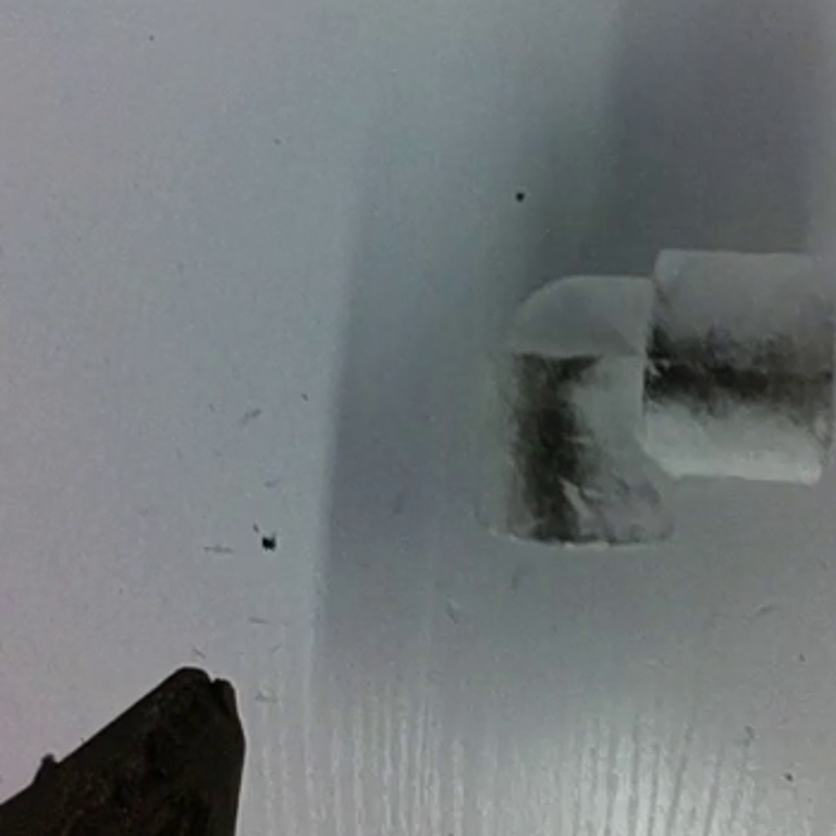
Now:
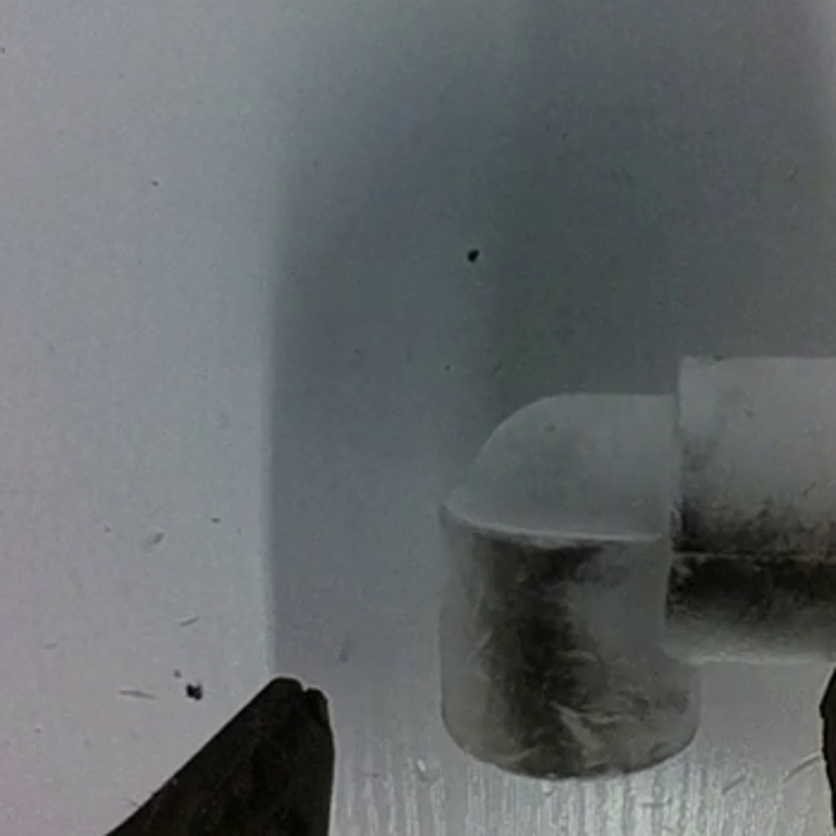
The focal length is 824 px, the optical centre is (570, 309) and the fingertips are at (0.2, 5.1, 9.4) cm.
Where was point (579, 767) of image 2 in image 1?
[575, 534]
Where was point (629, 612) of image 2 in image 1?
[617, 410]
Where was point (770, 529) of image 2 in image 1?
[714, 343]
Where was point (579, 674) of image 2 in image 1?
[579, 455]
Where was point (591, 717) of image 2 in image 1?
[586, 492]
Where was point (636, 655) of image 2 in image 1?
[621, 446]
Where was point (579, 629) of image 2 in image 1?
[580, 419]
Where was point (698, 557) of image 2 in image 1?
[664, 363]
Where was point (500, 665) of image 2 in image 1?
[523, 450]
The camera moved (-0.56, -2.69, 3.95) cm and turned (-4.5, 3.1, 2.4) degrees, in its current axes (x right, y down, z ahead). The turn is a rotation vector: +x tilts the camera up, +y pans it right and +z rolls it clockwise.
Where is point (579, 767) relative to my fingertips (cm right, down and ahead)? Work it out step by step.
Same point in image 1: (575, 534)
Lens distortion: too large to triangulate
Depth by eye ≈ 8.3 cm
Right of the camera ≈ 0.1 cm
Down from the camera ≈ 5.2 cm
Offset = (right, down, depth) - fingertips = (0.1, 5.2, 8.3) - (0.2, 5.1, 9.4) = (-0.1, 0.1, -1.1) cm
Would the fingertips close on that exact spot? yes
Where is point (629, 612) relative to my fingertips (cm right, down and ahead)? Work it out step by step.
Same point in image 1: (617, 410)
Lens distortion: small
Corrected for the turn = (617, 410) rotated by (4.5, -3.1, -2.4) degrees = (575, 344)
Shift in y = 344 - 612 = -268 px
Pixels from centre = 344 - 309 = 35 px
Depth = (focal length × move down - pixels from centre × move ahead) / shift = (824 × (-2.69) - 35 × 3.95) / (-268) = (-2216.56 - 138.25) / (-268) = -2354.81 / (-268) = 8.8 cm
Right of the camera ≈ 0.7 cm
Down from the camera ≈ 3.4 cm
Offset = (right, down, depth) - fingertips = (0.7, 3.4, 8.8) - (0.2, 5.1, 9.4) = (0.5, -1.7, -0.6) cm
Would the fingertips close on that exact spot? maybe
